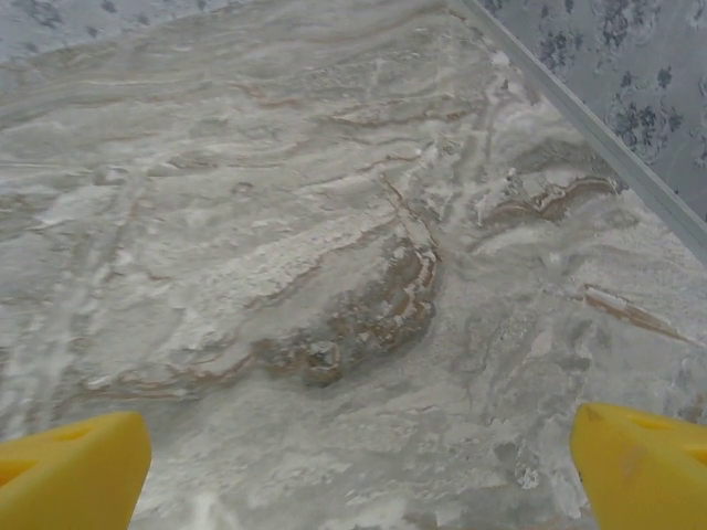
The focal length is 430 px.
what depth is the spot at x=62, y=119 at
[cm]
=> 36.2
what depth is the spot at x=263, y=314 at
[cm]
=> 24.1
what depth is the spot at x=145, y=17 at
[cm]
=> 45.3
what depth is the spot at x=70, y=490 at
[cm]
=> 7.0
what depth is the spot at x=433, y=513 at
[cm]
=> 18.1
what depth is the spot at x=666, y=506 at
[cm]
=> 6.7
